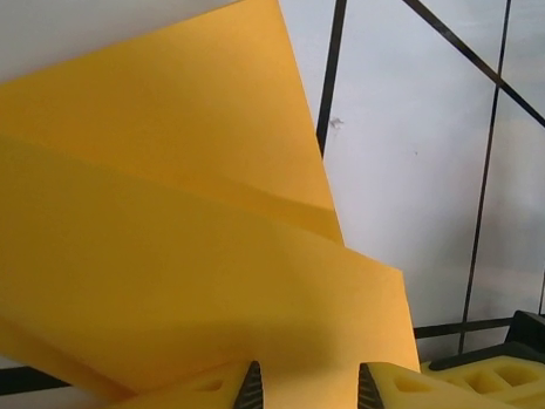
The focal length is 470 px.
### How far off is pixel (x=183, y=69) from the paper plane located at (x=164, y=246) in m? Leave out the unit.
0.030

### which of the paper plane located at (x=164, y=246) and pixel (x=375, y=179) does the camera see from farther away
pixel (x=375, y=179)

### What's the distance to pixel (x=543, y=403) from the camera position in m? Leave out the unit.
0.119

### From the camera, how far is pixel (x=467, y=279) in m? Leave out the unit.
0.177

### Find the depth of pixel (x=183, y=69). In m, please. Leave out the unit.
0.081

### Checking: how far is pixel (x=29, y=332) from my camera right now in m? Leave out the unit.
0.068

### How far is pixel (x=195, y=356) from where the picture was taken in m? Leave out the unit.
0.083

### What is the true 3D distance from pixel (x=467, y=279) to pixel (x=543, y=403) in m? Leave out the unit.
0.063

